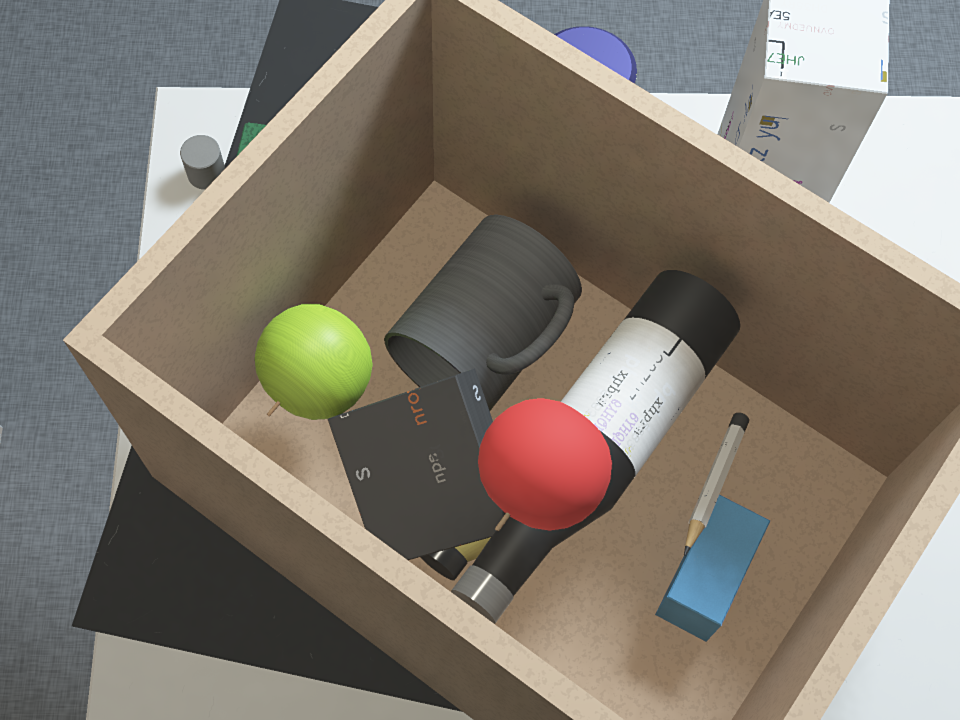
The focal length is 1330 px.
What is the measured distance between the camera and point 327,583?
0.746 m

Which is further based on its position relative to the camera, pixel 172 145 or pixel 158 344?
pixel 172 145

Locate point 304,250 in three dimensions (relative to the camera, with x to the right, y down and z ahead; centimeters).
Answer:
(-10.9, -6.8, 82.4)

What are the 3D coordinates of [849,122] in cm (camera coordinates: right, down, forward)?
(22.2, -14.3, 80.0)

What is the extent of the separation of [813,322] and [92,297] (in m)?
1.214

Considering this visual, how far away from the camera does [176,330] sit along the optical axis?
2.410 ft

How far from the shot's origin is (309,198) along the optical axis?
784 mm

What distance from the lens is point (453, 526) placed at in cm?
76.9

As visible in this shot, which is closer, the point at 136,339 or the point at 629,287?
the point at 136,339

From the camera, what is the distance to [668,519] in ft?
2.818

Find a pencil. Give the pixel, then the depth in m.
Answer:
(716, 478), 0.813 m

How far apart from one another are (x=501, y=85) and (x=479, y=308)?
0.446ft

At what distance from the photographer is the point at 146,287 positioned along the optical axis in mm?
675

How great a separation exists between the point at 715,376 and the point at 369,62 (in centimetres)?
32.3

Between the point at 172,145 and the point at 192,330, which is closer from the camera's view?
the point at 192,330

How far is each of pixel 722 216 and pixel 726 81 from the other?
4.042ft

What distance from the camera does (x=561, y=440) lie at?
0.648 meters

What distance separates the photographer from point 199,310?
2.444 feet
